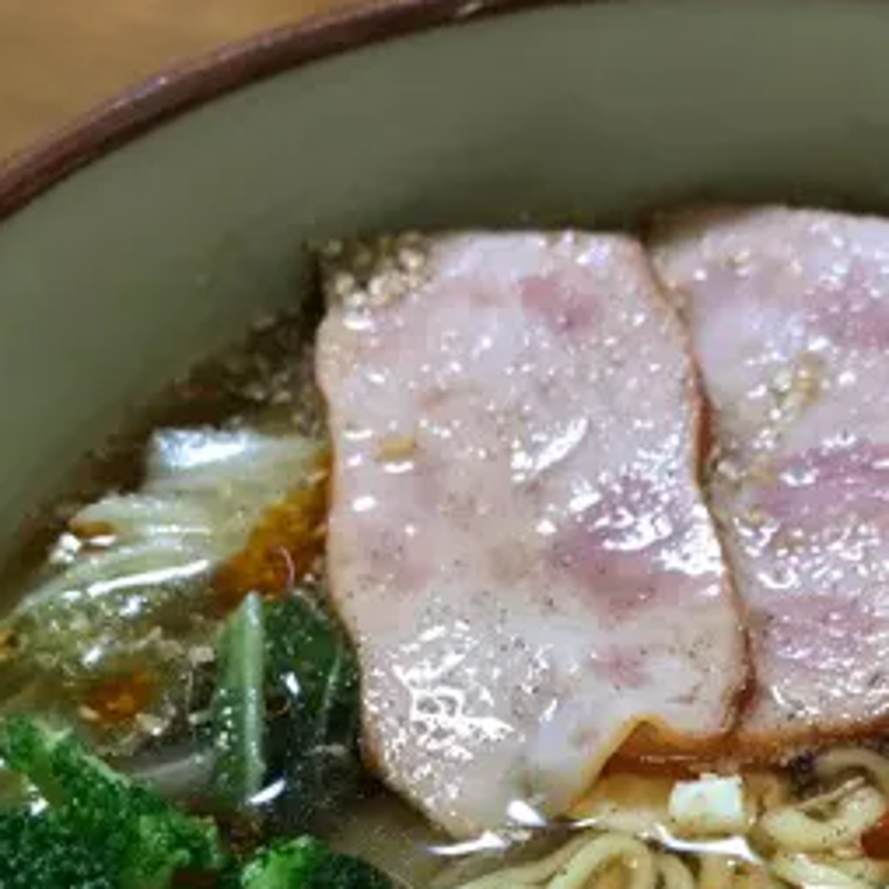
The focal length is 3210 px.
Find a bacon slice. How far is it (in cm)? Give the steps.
Location: (523, 519)
Edges: (488, 232), (558, 806)
Apparent size = √((558 − 488)² + (806 − 232)²) = 578 px
Actual size ≈ 5.8 cm
Distance = focal length × actual size / apparent size = 3210 × 5.8 / 578 = 32.2 cm
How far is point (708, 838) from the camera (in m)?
0.305
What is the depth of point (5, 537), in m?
0.324
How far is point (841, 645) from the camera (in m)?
0.315
